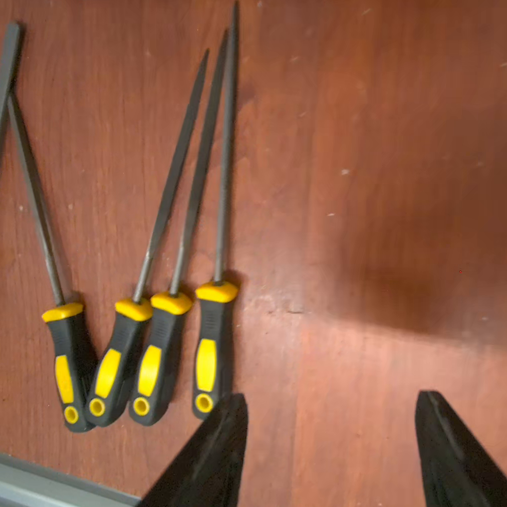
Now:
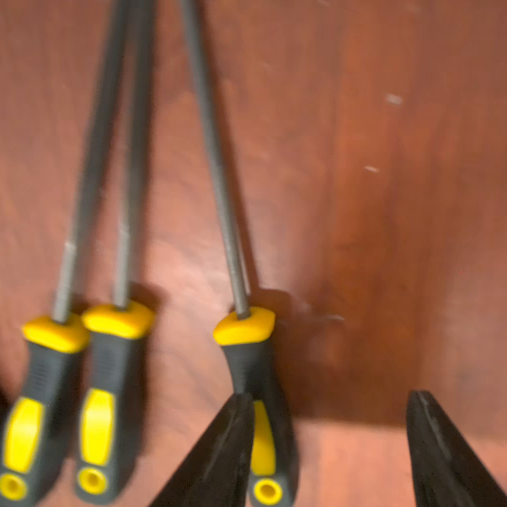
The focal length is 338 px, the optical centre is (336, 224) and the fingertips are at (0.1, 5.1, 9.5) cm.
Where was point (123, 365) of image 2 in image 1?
[170, 332]
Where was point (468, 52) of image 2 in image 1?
[389, 145]
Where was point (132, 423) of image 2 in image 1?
[169, 371]
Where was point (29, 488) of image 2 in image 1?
[106, 408]
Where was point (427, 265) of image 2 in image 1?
[367, 280]
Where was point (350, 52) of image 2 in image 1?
[318, 143]
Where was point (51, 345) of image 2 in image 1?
[130, 315]
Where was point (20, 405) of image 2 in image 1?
[108, 353]
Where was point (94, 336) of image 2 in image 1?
[155, 311]
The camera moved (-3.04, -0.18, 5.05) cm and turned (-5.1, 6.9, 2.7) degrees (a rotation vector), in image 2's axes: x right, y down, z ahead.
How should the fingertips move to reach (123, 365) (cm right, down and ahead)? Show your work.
Match in image 1: (170, 332)
Lens distortion: small
With the camera's turn undone = (170, 332) rotated by (5.1, -6.9, -2.7) degrees = (126, 315)
Shift in y = 315 - 365 = -50 px
Pixels from centre = 315 - 224 = 91 px
Depth = (focal length × move down - pixels from centre × move ahead) / shift = (338 × (-0.18) - 91 × 5.05) / (-50) = (-60.84 - 459.55) / (-50) = -520.39 / (-50) = 10.4 cm
Right of the camera ≈ -6.6 cm
Down from the camera ≈ 4.1 cm
From the fingertips = (right, down, depth) - fingertips = (-6.6, 4.1, 10.4) - (0.1, 5.1, 9.5) = (-6.7, -1.0, 0.9) cm
If I closed now, would that point be between the fingertips? no
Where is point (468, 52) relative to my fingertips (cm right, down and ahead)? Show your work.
Match in image 1: (389, 145)
Lens distortion: small
With the camera's turn undone = (389, 145) rotated by (5.1, -6.9, -2.7) degrees = (344, 112)
Shift in x = 344 - 468 = -124 px
Pixels from centre = 344 - 336 = 8 px
Depth = (focal length × move right - pixels from centre × move ahead) / shift = (338 × (-3.04) - 8 × 5.05) / (-124) = (-1027.52 - 40.4) / (-124) = -1067.92 / (-124) = 8.6 cm
Right of the camera ≈ 3.4 cm
Down from the camera ≈ -4.1 cm
From the fingertips = (right, down, depth) - fingertips = (3.4, -4.1, 8.6) - (0.1, 5.1, 9.5) = (3.3, -9.2, -0.9) cm
If I closed now, would that point be between the fingertips? no
